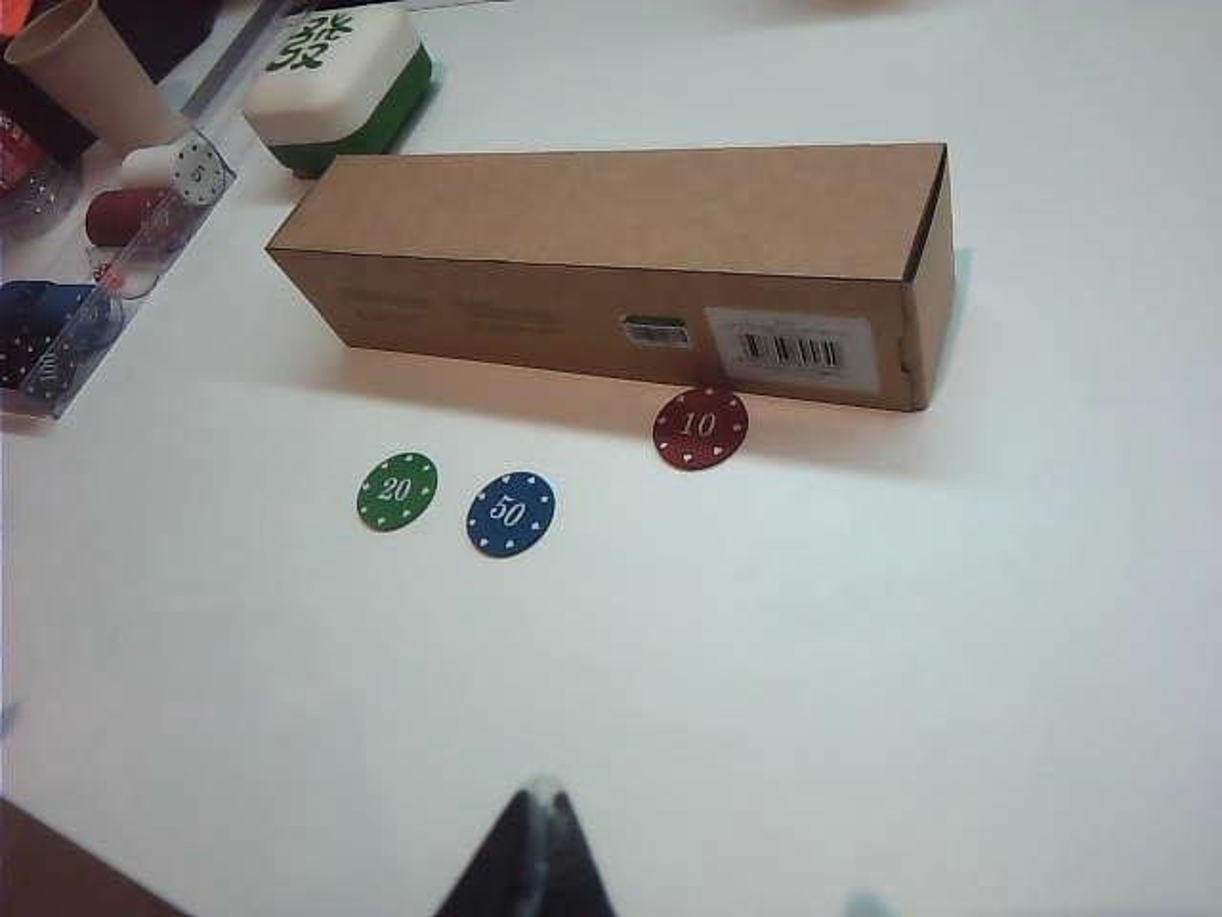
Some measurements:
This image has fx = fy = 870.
Estimate depth: the red chip at pixel <701, 421>. I need it in inches.
Answer:
13.7
What does the red chip at pixel <701, 421> measure across (inches)?
Answer:
1.5
Which of the tan paper cup at pixel <69, 48> or the box at pixel <787, 272> is the shorter distance from the camera?
Answer:
box
